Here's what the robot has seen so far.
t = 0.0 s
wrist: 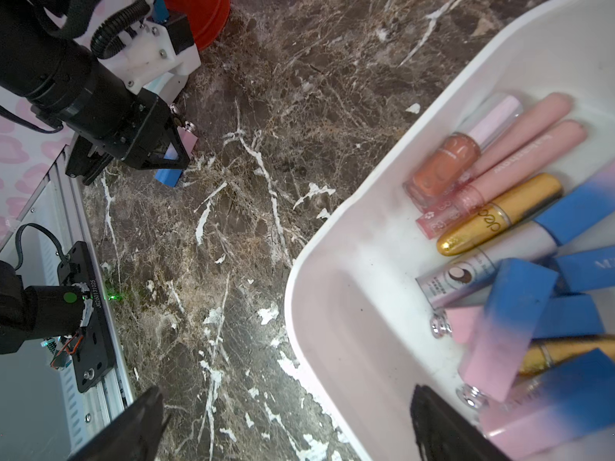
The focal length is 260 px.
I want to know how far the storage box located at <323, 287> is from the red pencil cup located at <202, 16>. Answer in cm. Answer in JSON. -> {"estimate_cm": 35.5}
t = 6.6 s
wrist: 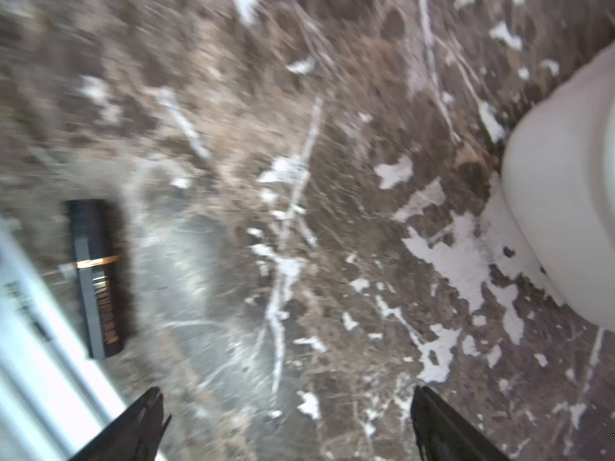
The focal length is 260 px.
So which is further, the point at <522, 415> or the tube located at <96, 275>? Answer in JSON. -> {"estimate": "point at <522, 415>"}
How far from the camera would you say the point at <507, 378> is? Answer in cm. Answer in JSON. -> {"estimate_cm": 18.7}
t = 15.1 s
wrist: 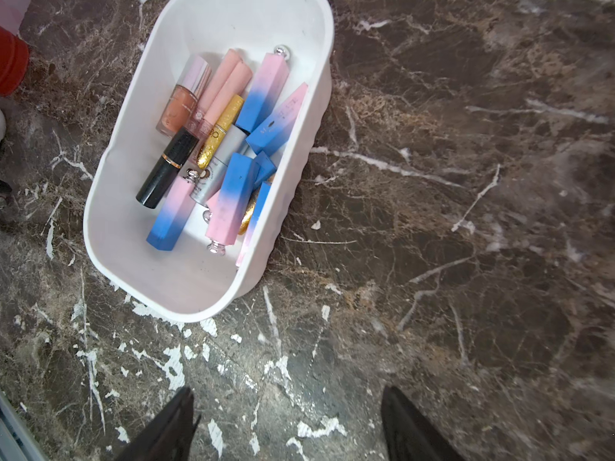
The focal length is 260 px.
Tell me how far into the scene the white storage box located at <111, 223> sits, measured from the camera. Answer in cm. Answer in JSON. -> {"estimate_cm": 22.2}
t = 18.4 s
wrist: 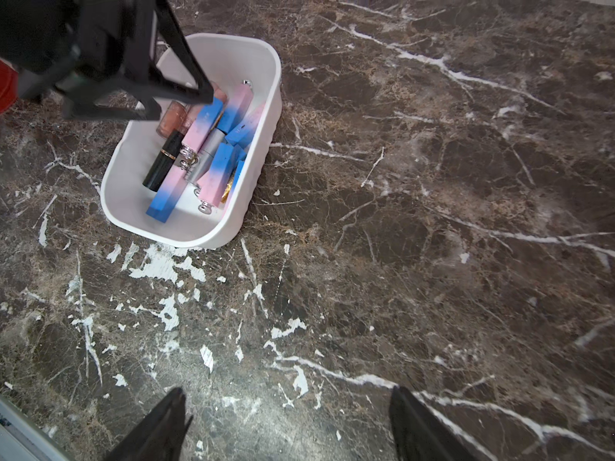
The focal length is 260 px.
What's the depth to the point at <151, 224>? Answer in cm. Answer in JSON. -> {"estimate_cm": 31.3}
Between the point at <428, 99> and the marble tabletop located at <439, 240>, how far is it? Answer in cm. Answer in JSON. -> {"estimate_cm": 16.8}
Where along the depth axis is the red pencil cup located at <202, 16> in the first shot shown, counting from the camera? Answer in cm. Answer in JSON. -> {"estimate_cm": 32.2}
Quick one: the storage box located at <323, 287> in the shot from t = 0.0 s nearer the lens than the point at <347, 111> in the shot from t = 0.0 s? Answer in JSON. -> {"estimate": true}
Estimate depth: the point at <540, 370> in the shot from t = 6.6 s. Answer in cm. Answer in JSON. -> {"estimate_cm": 19.0}
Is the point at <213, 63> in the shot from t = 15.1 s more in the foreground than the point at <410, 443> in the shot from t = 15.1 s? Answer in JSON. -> {"estimate": false}
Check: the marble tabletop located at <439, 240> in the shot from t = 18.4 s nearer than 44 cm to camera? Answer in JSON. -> {"estimate": true}
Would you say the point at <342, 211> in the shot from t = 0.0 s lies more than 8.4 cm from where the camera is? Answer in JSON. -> {"estimate": true}
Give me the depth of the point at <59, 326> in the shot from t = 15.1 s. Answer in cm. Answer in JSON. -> {"estimate_cm": 28.5}
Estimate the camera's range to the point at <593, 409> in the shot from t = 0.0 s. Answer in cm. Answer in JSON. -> {"estimate_cm": 13.7}
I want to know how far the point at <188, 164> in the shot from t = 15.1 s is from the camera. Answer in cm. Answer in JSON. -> {"estimate_cm": 25.2}
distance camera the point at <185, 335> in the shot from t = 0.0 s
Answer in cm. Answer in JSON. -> {"estimate_cm": 27.8}
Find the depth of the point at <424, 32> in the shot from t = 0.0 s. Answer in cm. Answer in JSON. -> {"estimate_cm": 23.7}
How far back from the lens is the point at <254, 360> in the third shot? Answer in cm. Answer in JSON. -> {"estimate_cm": 22.5}
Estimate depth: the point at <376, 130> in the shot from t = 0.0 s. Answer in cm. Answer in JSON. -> {"estimate_cm": 23.7}
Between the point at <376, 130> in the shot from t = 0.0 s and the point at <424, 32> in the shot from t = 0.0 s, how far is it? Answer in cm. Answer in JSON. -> {"estimate_cm": 8.9}
